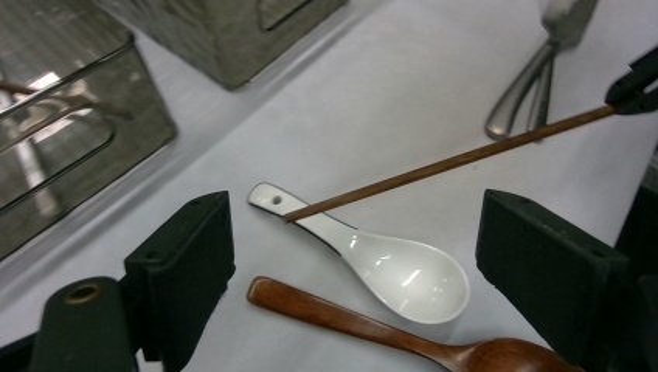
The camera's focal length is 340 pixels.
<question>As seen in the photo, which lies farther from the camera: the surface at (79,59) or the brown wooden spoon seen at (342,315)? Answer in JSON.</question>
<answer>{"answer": "surface at (79,59)"}</answer>
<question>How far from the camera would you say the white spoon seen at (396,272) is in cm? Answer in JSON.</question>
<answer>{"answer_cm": 18.7}</answer>
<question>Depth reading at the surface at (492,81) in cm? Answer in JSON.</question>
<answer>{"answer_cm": 27.0}</answer>
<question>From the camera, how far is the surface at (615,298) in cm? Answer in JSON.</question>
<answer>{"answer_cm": 6.3}</answer>
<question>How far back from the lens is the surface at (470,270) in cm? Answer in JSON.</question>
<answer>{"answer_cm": 19.9}</answer>
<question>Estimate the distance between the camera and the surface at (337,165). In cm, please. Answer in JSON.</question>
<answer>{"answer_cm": 22.5}</answer>
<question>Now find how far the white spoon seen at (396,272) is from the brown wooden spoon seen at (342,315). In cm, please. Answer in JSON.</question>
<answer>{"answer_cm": 3.8}</answer>
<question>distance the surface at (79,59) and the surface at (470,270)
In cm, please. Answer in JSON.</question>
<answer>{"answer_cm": 30.8}</answer>
